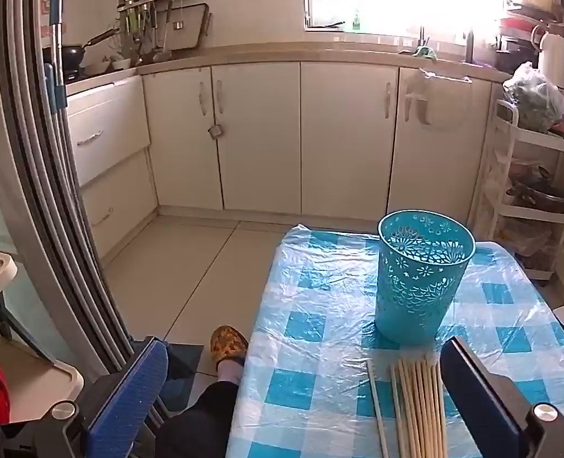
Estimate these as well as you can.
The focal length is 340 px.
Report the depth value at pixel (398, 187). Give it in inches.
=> 52.3 inches, roughly.
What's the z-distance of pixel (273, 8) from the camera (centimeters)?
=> It's roughly 152.1 centimeters from the lens.
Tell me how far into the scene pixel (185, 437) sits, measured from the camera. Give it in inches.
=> Roughly 13.0 inches from the viewpoint.
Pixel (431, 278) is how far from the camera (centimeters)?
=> Roughly 36.3 centimeters from the viewpoint.
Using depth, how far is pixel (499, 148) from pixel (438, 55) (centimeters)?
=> 73.5 centimeters or so.
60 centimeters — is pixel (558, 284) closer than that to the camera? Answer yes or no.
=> No.
